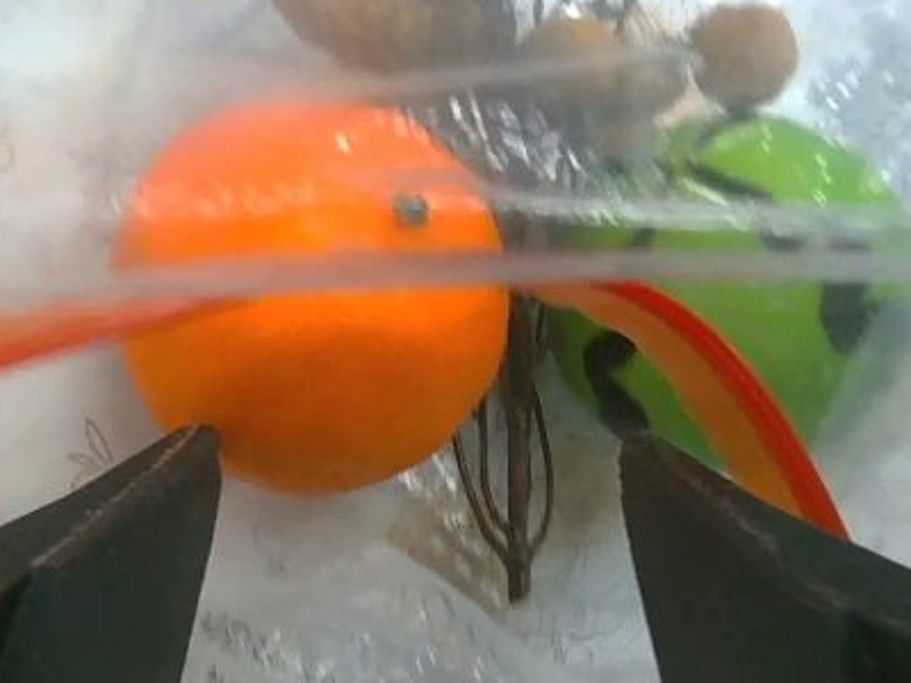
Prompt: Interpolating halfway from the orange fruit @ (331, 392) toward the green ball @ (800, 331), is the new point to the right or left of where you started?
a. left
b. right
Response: b

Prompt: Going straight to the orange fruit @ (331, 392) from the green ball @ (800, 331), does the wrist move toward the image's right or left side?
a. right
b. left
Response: b

